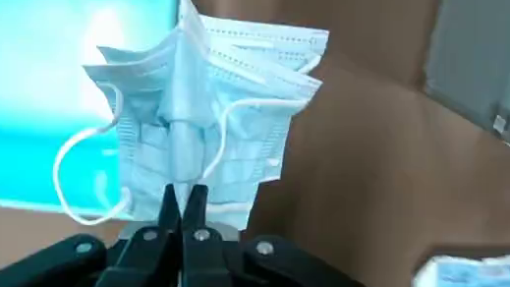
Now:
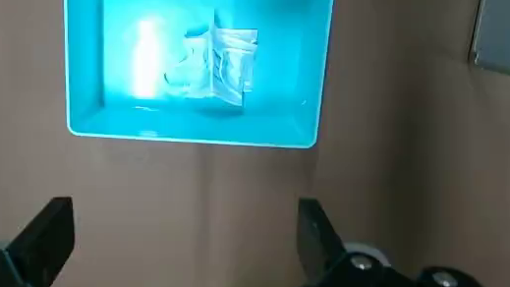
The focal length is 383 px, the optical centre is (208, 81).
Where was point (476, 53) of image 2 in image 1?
[428, 80]
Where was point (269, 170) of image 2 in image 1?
hidden
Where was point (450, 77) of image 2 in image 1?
[391, 108]
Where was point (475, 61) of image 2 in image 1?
[427, 91]
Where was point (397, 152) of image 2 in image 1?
[311, 209]
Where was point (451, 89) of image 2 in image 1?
[391, 126]
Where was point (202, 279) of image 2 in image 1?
out of view
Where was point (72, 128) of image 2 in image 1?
out of view
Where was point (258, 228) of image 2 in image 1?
out of view
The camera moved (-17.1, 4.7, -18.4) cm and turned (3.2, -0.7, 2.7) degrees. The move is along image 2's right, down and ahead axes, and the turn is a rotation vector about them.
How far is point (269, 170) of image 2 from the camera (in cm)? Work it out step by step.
In image 1: hidden, so can't triangulate
Depth by eye ≈ 60.6 cm
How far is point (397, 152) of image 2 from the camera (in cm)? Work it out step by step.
In image 1: (311, 209)
Lens distortion: small
Corrected for the turn = (311, 209) rotated by (-3.2, 0.7, -2.7) degrees = (325, 228)
Shift in y = 228 − 152 = 76 px
Pixels from centre = 228 − 81 = 147 px
Depth = (focal length × move down − pixels from centre × move ahead) / shift = (383 × 4.7 − 147 × (-18.4)) / 76 = (1800.1 − (-2704.8)) / 76 = 4504.9 / 76 = 59.3 cm
